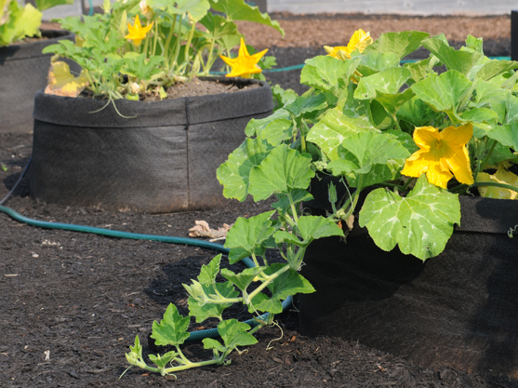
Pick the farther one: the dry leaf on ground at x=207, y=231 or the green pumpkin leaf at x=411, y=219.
the dry leaf on ground
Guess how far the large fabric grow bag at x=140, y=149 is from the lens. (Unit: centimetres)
256.8 cm
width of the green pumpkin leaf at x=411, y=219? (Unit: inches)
6.7 in
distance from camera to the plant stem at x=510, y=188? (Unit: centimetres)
162.1 cm
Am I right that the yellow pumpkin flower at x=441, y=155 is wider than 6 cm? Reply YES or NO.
YES
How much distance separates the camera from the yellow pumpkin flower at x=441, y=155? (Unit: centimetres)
161.8 cm
